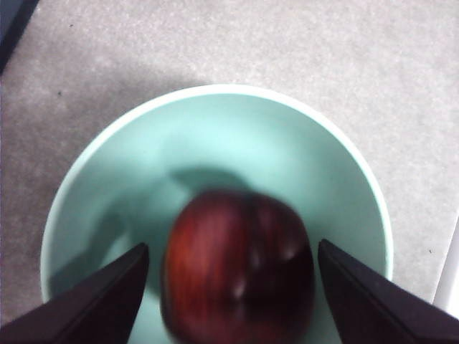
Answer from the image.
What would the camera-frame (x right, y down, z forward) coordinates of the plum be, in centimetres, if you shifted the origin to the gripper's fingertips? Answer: (0.0, 0.2, -2.0)
